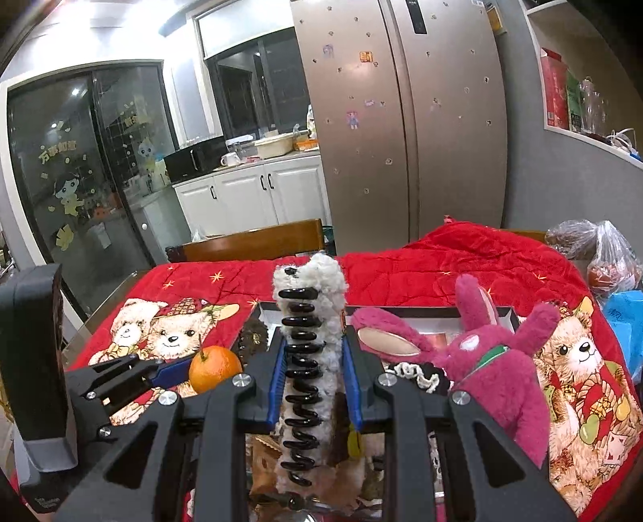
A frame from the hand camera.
Where in the image can you see a magenta plush toy?
[494, 361]
